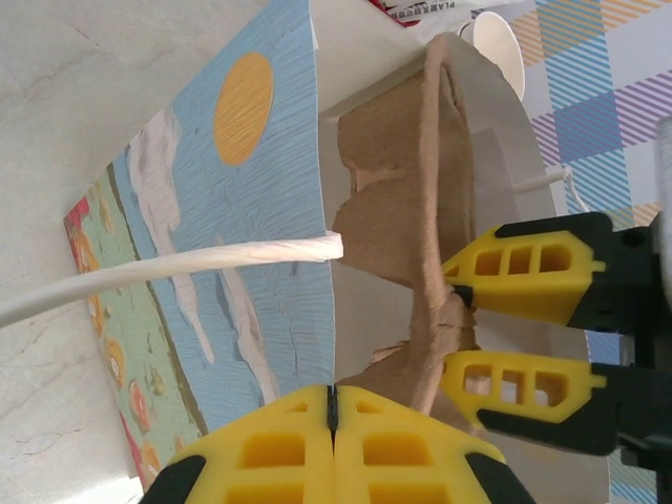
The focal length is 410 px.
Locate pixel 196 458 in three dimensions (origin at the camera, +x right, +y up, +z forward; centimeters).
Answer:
(-2.0, -3.1, 6.1)

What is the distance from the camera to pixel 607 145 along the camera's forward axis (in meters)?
0.627

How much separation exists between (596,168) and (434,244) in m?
0.657

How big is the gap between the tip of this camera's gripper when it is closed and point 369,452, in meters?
0.027

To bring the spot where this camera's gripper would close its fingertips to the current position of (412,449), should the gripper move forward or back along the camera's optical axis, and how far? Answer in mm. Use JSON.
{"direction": "back", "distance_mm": 23}

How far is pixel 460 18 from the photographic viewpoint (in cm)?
38.0

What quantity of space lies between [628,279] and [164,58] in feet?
1.219

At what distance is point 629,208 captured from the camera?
614 millimetres

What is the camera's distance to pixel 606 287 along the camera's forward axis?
129 millimetres

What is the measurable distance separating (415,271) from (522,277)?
0.145 feet

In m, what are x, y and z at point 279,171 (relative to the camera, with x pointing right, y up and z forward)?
(-0.012, 0.019, 0.098)

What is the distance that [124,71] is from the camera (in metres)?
0.331

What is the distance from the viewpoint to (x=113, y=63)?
1.073 ft

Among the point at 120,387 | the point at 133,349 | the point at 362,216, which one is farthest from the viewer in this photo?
the point at 120,387

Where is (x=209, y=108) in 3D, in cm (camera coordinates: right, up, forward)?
(-3.5, 4.2, 11.8)

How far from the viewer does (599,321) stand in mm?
157

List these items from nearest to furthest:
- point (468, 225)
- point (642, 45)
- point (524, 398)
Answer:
point (524, 398) → point (468, 225) → point (642, 45)

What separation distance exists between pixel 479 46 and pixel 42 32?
1.131 feet

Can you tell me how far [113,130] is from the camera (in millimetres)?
322

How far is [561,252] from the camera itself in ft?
0.464

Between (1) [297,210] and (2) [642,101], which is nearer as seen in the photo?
(1) [297,210]

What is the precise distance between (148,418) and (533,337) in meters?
0.218

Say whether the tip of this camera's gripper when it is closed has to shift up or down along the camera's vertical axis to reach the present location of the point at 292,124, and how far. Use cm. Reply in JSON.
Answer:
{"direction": "up", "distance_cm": 6.4}

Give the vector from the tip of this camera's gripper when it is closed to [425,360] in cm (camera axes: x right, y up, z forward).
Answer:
(2.8, 0.3, 3.3)

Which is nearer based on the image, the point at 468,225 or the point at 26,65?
the point at 468,225

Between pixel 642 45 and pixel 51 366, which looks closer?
pixel 51 366

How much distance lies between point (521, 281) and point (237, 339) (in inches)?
3.88
